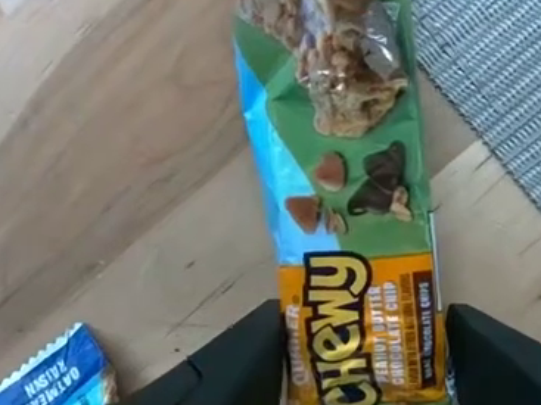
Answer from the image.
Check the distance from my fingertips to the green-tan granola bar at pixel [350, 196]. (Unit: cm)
3.6cm

